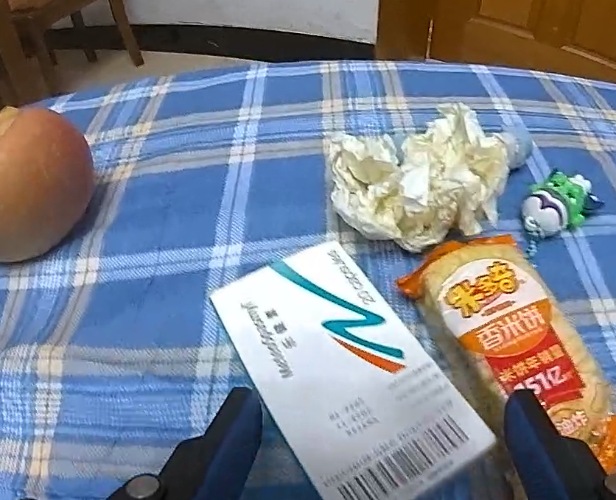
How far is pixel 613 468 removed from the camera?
0.100 m

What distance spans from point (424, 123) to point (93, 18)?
196.0cm

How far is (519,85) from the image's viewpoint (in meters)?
0.268

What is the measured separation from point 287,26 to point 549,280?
143.1cm

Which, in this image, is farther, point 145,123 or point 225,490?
point 145,123

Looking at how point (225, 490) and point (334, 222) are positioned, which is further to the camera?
point (334, 222)

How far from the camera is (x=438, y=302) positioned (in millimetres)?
140

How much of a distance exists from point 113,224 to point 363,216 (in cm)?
11.9

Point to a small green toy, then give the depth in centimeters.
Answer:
[559, 208], 16.8 centimeters

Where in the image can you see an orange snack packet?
[515, 351]

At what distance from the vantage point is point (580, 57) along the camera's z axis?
3.727 ft

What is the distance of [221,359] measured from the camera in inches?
5.96

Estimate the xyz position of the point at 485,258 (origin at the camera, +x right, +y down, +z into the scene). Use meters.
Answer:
(0.060, 0.002, 0.147)

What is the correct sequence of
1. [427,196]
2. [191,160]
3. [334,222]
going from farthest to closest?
[191,160], [334,222], [427,196]

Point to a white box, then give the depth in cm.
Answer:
[345,372], 12.4 cm

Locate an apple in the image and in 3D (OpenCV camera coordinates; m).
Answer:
(17, 186), at (-0.121, -0.027, 0.157)

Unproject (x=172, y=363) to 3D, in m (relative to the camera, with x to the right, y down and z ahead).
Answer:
(-0.049, 0.039, 0.152)

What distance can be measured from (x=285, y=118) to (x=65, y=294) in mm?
146

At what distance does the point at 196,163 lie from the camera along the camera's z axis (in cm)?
22.5

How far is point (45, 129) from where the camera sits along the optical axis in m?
0.168

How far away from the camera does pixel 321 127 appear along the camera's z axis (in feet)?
0.780
